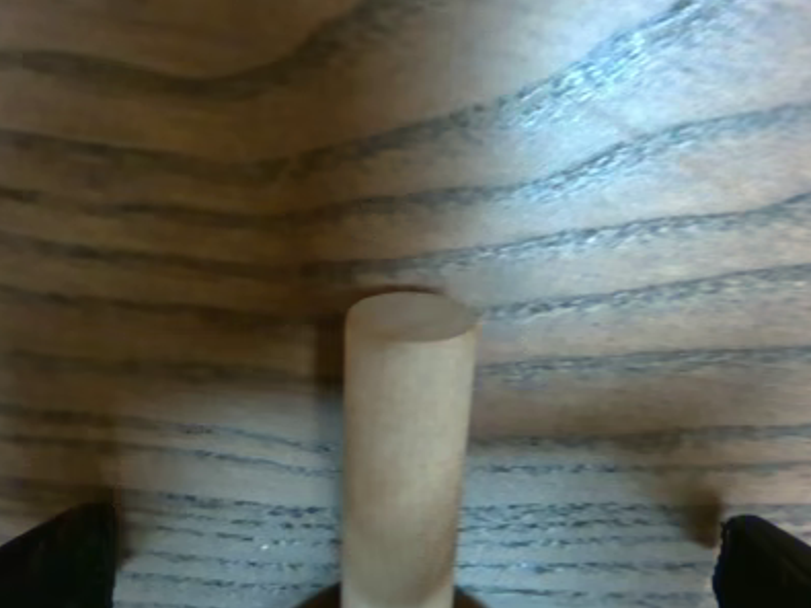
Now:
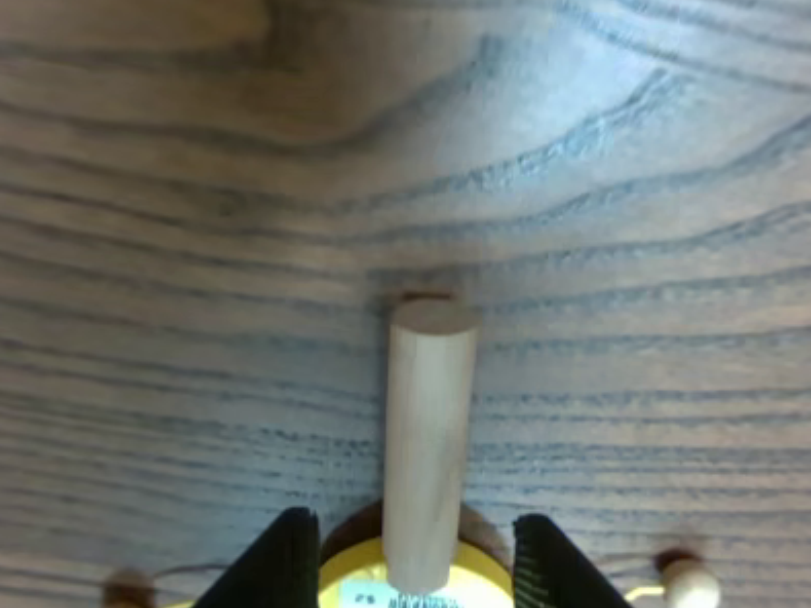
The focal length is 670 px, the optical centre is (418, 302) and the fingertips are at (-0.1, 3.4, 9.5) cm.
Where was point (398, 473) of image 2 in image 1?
[362, 546]
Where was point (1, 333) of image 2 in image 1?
out of view
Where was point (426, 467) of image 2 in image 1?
[402, 536]
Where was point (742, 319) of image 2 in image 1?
out of view
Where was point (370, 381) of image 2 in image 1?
[314, 422]
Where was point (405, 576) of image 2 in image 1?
out of view
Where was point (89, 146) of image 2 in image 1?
out of view
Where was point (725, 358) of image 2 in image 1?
out of view
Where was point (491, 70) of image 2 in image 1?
out of view
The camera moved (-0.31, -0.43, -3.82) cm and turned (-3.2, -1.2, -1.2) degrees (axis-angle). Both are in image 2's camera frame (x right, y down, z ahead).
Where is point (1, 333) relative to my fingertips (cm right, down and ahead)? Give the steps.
Same point in image 1: out of view, so can't triangulate
Depth by eye ≈ 12.8 cm
Right of the camera = (x − centre x) × depth / focal length = (1 − 418) × 12.8 / 670 = -8.0 cm
Down from the camera = (y − centre y) × depth / focal length = (333 − 302) × 12.8 / 670 = 0.6 cm
Offset = (right, down, depth) − fingertips = (-8.0, 0.6, 12.8) − (-0.1, 3.4, 9.5) = (-7.9, -2.8, 3.3) cm
Would closing now pinch that exact spot? no
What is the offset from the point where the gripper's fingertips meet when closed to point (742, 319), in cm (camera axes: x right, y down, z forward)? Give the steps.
Same point in image 1: out of view, so can't triangulate
Depth by eye ≈ 12.8 cm
Right of the camera = (x − centre x) × depth / focal length = (742 − 418) × 12.8 / 670 = 6.2 cm
Down from the camera = (y − centre y) × depth / focal length = (319 − 302) × 12.8 / 670 = 0.3 cm
Offset = (right, down, depth) − fingertips = (6.2, 0.3, 12.8) − (-0.1, 3.4, 9.5) = (6.3, -3.1, 3.3) cm
Would closing now pinch that exact spot? no
